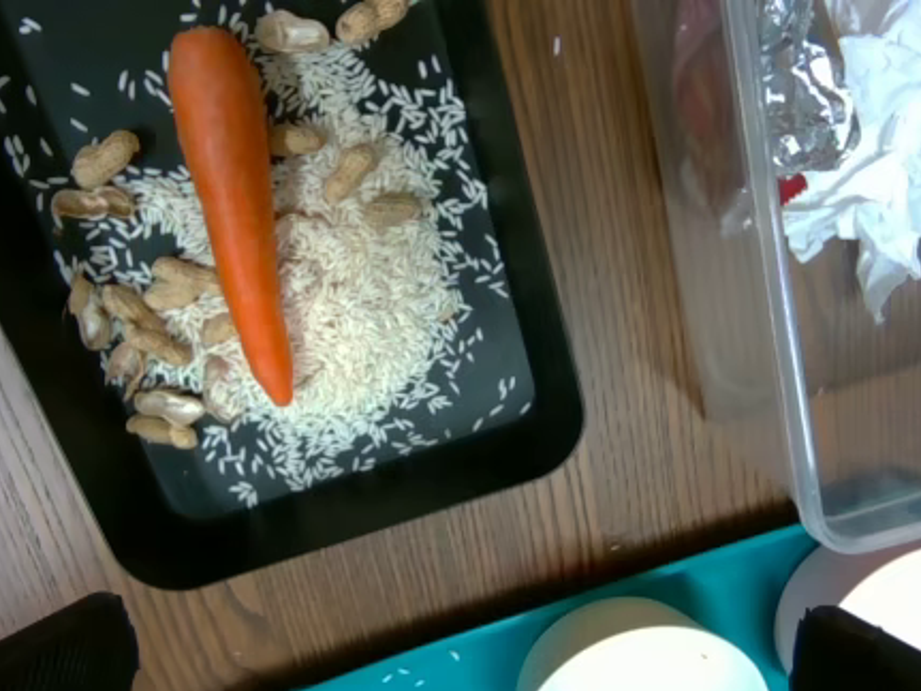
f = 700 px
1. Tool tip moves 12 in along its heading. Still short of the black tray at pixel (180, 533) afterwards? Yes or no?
No
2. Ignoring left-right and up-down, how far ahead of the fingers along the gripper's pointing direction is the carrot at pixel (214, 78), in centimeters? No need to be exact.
Approximately 18 cm.
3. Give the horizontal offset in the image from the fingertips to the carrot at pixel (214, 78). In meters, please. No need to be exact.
0.08 m left, roughly.
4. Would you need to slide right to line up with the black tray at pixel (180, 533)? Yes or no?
No
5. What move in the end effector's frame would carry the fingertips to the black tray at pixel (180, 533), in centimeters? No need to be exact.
Move 12 cm left, 11 cm down and 16 cm forward.
